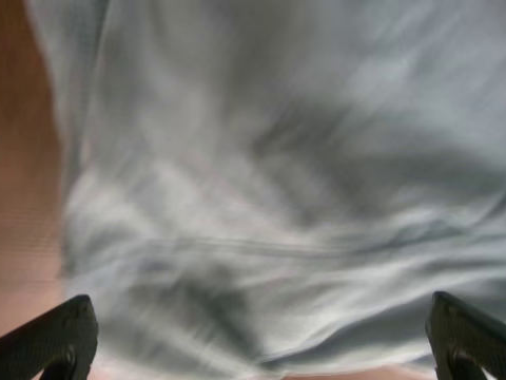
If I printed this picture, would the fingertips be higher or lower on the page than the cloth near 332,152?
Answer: In the picture, the fingertips appear lower than the cloth near 332,152.
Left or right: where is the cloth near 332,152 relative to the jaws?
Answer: To grasp the cloth near 332,152, the jaws have to slide right.
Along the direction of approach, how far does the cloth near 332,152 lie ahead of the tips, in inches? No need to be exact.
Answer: The forward distance from the fingertips along the gripper's pointing direction to the cloth near 332,152 is 1 inch.
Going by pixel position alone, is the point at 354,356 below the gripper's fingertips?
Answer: Yes.
